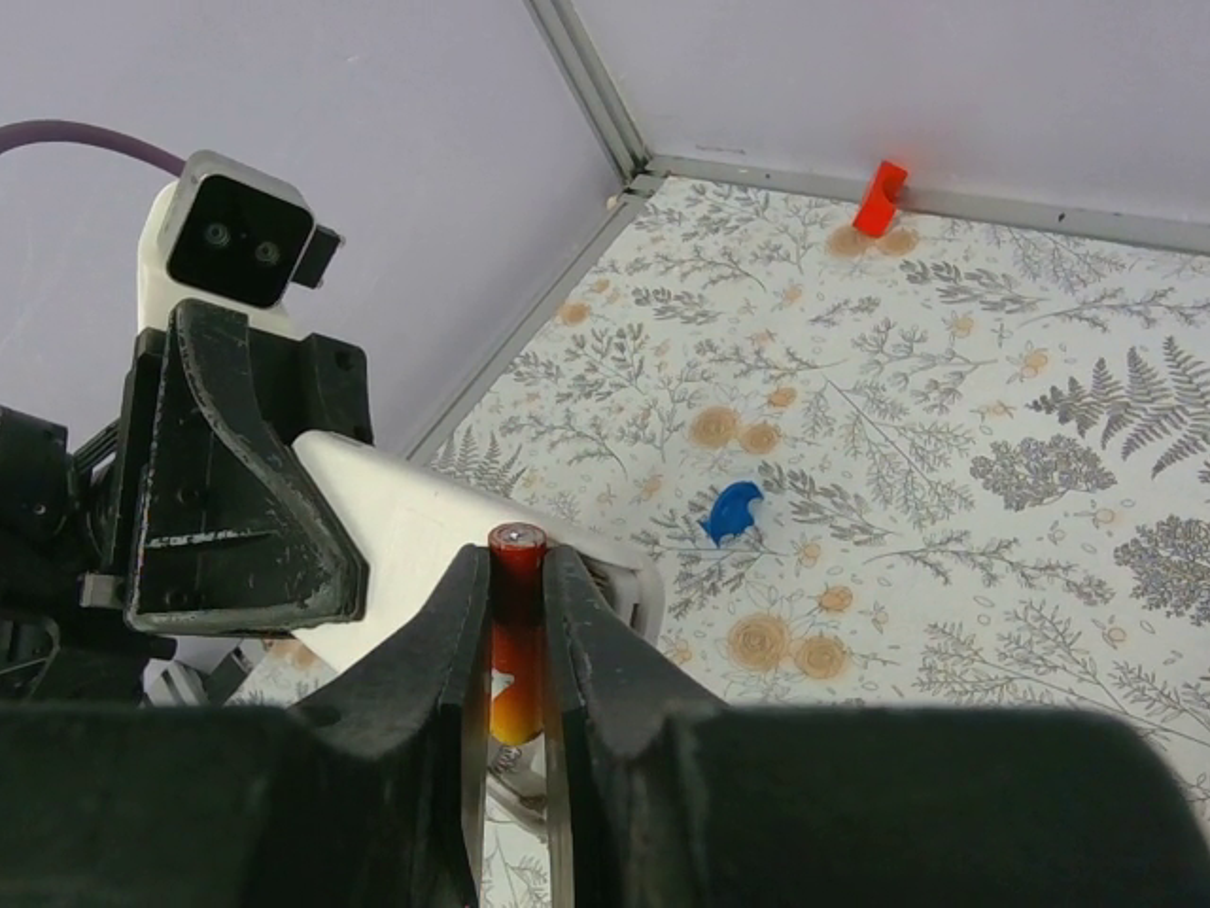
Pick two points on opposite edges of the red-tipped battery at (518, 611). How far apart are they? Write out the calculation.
Physical span ≈ 3.8 cm
Edges: (518, 523), (518, 744)
Apparent span = 744 - 523 = 221 px
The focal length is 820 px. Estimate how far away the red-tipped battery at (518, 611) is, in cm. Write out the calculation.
Depth = focal length * physical span / apparent span = 820 * 3.8 / 221 = 14.1 cm
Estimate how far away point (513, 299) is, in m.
0.912
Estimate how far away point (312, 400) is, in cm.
26.7
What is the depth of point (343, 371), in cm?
27.7
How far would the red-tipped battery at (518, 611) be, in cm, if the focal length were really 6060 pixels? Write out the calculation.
Depth = focal length * physical span / apparent span = 6060 * 3.8 / 221 = 104.2 cm
